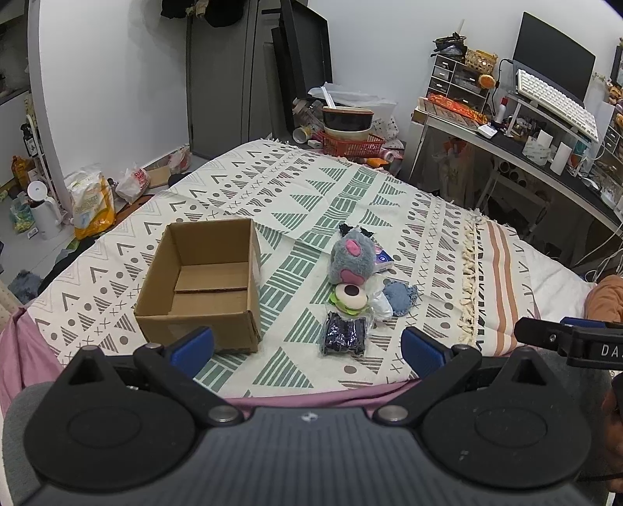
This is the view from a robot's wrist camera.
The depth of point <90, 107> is 95.3 centimeters.
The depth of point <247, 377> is 35.8 centimeters.
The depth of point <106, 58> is 87.2 centimeters.
